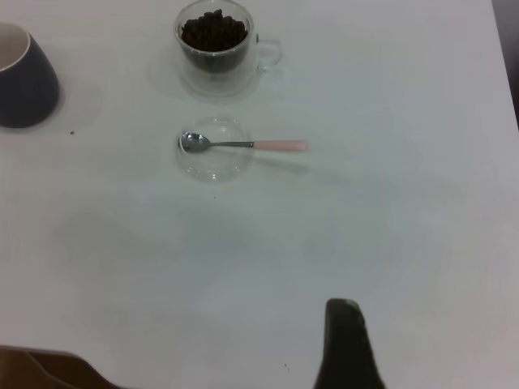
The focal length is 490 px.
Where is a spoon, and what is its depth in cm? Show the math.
Position in the image: (193, 142)
Endpoints: (182, 141), (305, 150)
Size in the image = √((305 - 182)² + (150 - 141)²) = 123 px
Real size ≈ 13.9 cm
Depth = focal length × real size / size in the image = 490 × 13.9 / 123 = 55.4 cm
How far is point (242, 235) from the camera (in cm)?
50.7
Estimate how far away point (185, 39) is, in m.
0.551
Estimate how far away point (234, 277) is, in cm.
48.5
